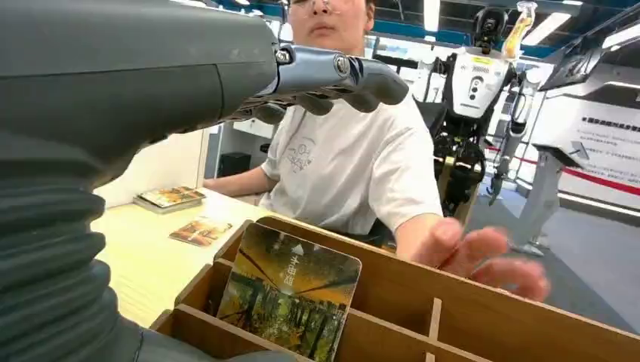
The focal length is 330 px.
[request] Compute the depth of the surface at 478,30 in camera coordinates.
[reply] Estimated at 70.3 inches.
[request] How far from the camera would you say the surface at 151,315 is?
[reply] About 10.9 inches.
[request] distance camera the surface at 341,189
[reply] Estimated at 24.1 inches.
